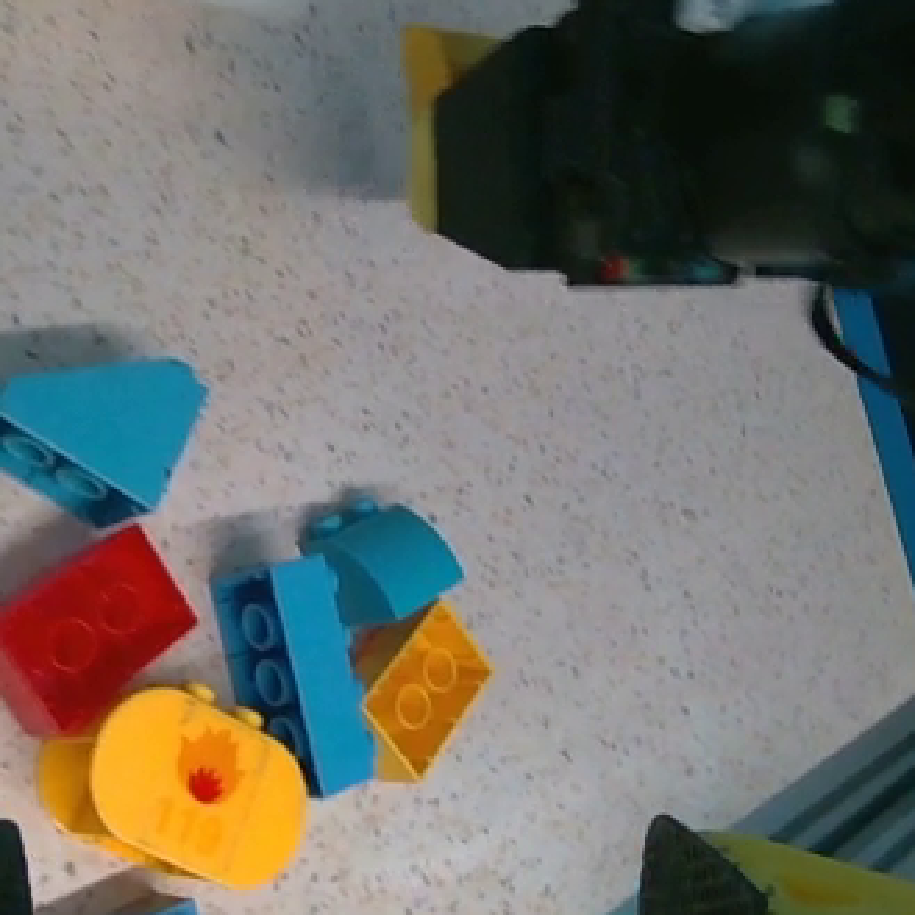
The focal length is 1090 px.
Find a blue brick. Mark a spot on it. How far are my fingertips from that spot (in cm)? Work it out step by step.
Where the fingertips would meet: at (337, 885), depth ≈ 9.3 cm
Blue brick: at (287, 657), depth ≈ 29.9 cm
Ahead = object depth − fingertip depth = 29.9 − 9.3 = 20.6 cm
Right of the fingertips ≈ -1.1 cm
Down from the fingertips ≈ 1.3 cm
Straight-line distance = √(ahead² + right² + down²) = √(20.6² + (-1.1)² + 1.3²) = 20.7 cm
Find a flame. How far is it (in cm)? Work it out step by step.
Position in the image: (207, 755)
Edges: (209, 732), (209, 802)
Size in pixels = 802 − 732 = 70 px
Actual size ≈ 1.7 cm
Distance from the camera = focal length × actual size ÷ size in pixels = 1090 × 1.7 ÷ 70 = 26.5 cm
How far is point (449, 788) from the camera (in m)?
0.35
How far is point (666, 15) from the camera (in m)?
0.24
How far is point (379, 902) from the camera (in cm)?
32.7
